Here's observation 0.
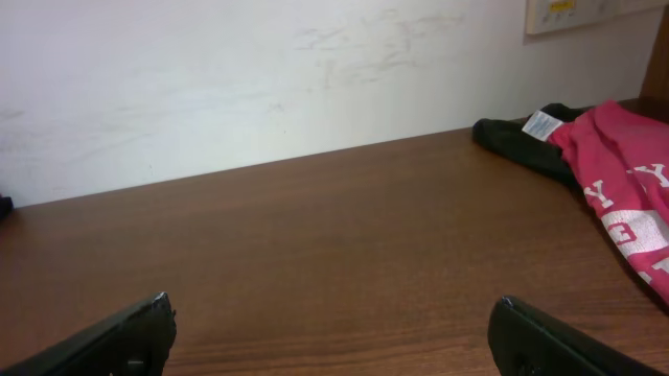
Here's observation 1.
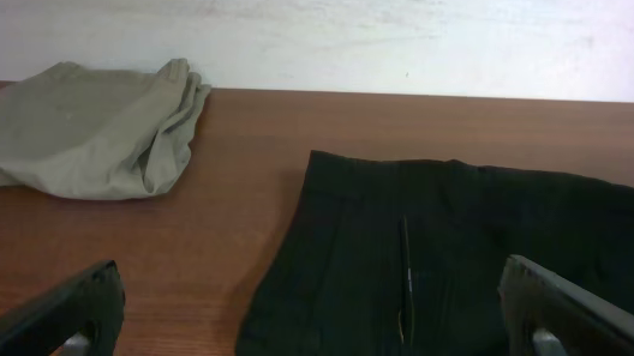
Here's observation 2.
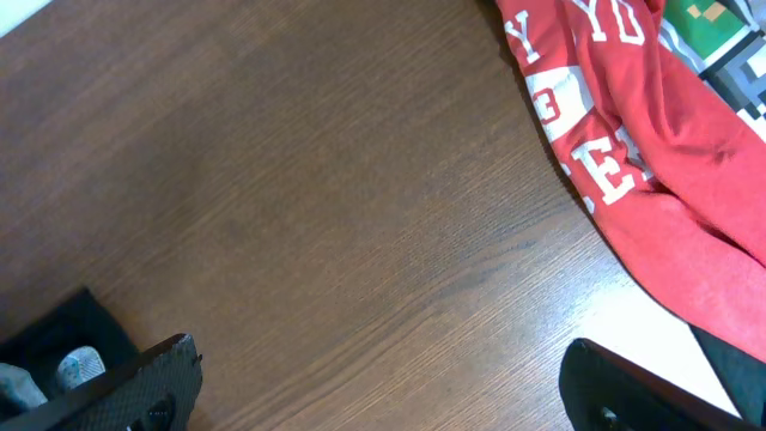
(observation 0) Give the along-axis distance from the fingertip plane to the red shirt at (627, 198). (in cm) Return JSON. {"value_cm": 22.8}
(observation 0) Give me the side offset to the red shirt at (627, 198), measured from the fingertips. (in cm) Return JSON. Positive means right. {"right_cm": 29.2}
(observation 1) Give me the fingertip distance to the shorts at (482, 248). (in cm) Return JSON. {"value_cm": 29.0}
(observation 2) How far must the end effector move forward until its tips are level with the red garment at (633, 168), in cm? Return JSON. {"value_cm": 21.9}
